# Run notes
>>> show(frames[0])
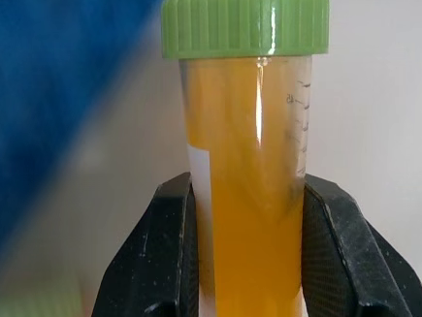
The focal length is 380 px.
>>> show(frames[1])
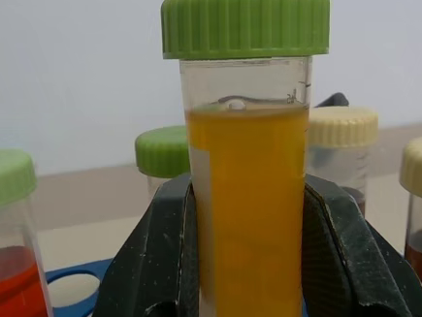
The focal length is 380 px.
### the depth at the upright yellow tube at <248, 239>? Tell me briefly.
7.7 cm from the camera.

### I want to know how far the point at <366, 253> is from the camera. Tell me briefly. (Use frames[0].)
I'd estimate 6.4 cm.

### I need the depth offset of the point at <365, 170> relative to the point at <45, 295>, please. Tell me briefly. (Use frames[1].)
Depth difference is 2.3 cm.

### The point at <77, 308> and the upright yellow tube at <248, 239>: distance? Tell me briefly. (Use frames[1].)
About 13.4 cm.

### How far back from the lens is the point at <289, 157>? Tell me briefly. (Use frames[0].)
I'd say 7.5 cm.

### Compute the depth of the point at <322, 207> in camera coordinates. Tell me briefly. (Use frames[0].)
Roughly 7.3 cm from the viewpoint.

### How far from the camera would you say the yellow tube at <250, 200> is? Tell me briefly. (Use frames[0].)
I'd estimate 7.4 cm.

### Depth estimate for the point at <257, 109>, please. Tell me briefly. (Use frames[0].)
Estimated at 7.1 cm.

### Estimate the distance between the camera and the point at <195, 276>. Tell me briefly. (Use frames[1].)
Approximately 7.6 cm.

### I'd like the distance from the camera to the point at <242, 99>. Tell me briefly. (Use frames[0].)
Around 7.1 cm.

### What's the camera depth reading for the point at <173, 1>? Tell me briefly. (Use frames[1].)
7.0 cm, roughly.

